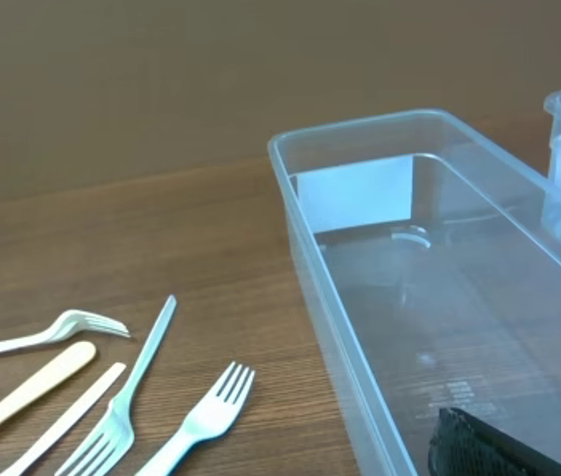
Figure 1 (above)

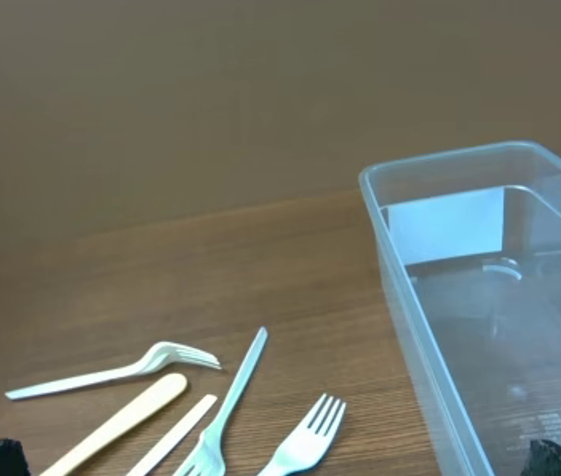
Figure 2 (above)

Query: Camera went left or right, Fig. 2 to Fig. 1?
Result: right
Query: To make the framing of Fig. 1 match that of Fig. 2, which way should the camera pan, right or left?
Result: left
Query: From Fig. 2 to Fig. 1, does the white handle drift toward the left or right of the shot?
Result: left
